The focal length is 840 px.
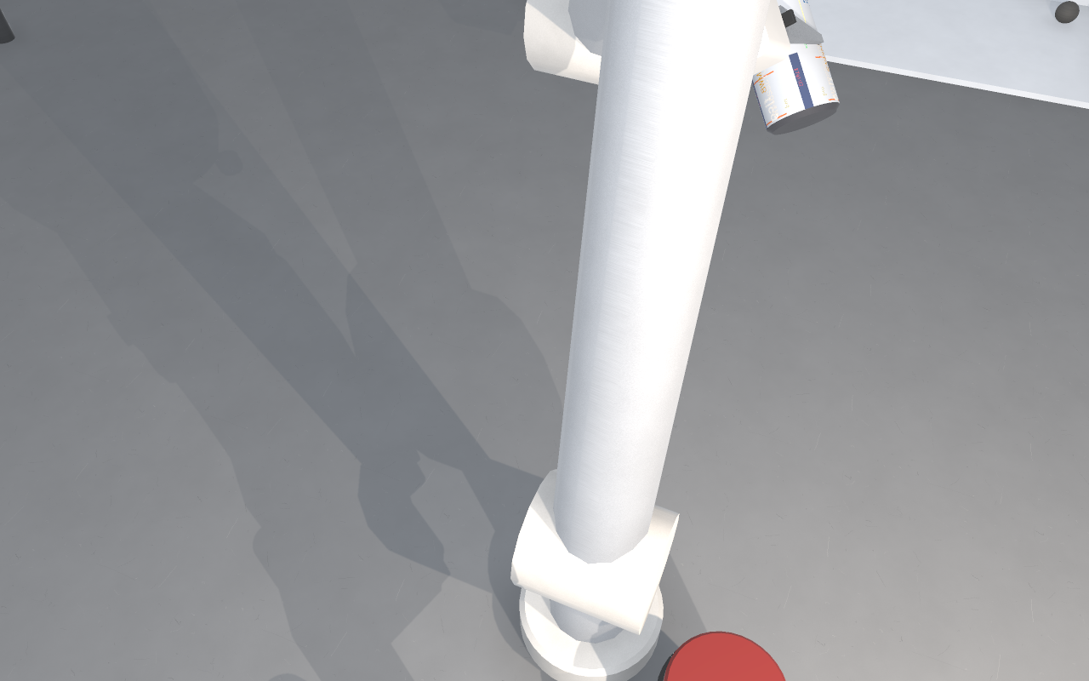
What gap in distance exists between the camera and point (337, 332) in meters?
0.851

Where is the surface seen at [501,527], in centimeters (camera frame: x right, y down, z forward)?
(-3.6, 15.7, 70.7)

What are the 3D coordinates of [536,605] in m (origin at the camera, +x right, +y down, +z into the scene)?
(-0.006, 0.198, 0.625)

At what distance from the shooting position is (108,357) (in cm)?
83.1

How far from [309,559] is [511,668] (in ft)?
0.624

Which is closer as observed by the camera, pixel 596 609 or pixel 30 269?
pixel 596 609

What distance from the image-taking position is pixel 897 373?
2.670 feet

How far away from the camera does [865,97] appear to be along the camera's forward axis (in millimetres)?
1123

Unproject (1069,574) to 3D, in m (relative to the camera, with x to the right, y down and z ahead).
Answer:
(0.424, 0.189, 0.678)

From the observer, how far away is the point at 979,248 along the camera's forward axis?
929 millimetres

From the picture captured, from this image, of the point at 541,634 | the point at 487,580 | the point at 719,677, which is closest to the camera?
the point at 719,677

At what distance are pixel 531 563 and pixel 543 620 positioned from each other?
104 millimetres

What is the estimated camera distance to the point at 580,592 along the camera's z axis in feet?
1.739

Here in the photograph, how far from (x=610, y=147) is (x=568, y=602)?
12.32 inches

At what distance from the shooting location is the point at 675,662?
517mm

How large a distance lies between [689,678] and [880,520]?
0.284m

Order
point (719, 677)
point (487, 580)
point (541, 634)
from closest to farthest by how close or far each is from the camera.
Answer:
1. point (719, 677)
2. point (541, 634)
3. point (487, 580)

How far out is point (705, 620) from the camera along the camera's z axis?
0.653 meters

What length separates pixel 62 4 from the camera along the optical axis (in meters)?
1.296

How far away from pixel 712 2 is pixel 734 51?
23mm

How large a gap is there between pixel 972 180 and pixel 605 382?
2.573ft

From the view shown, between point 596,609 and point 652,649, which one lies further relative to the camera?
point 652,649
